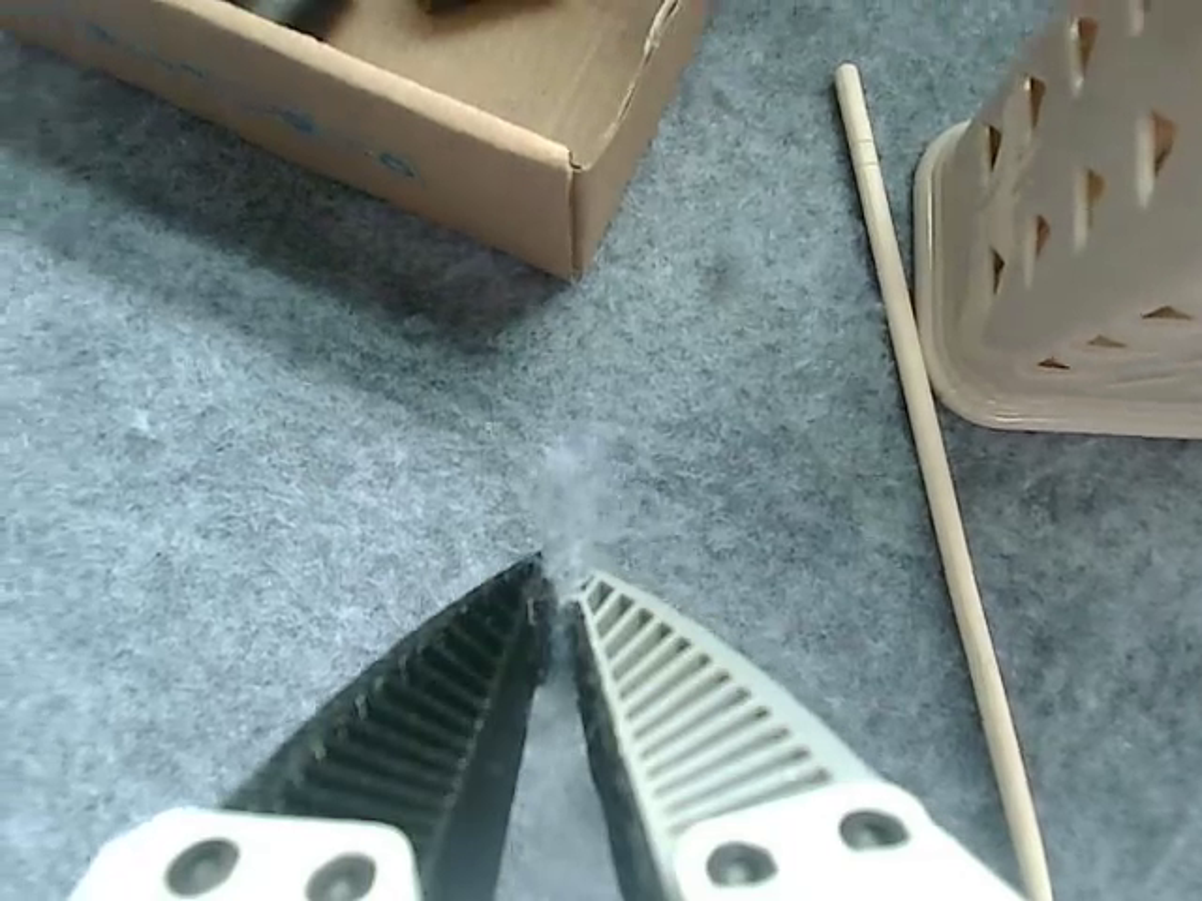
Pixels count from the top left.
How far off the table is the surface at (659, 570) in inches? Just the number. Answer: 0.0
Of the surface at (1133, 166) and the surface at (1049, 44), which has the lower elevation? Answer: surface at (1049, 44)
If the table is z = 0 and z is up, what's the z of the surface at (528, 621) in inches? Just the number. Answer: 2.2
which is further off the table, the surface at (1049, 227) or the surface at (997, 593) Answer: surface at (1049, 227)
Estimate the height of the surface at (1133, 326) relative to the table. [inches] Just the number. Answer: 2.3
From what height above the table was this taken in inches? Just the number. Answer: 7.2
